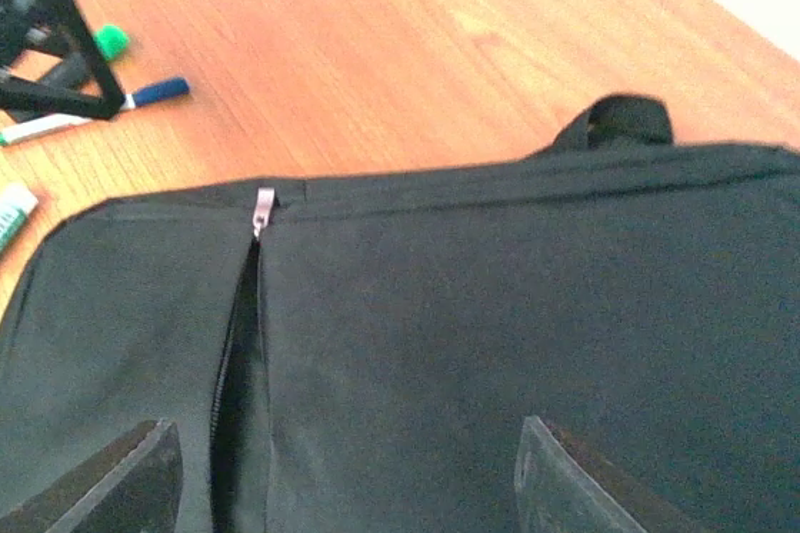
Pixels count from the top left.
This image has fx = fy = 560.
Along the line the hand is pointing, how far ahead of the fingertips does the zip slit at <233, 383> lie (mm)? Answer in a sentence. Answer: Along the tool axis, the zip slit at <233, 383> sits beyond the tool tip by 103 mm.
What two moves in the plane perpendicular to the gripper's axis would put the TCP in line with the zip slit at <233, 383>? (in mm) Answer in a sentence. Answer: The sideways and vertical offset from the gripper's axis to the zip slit at <233, 383> is 46 mm to the left and 69 mm down.
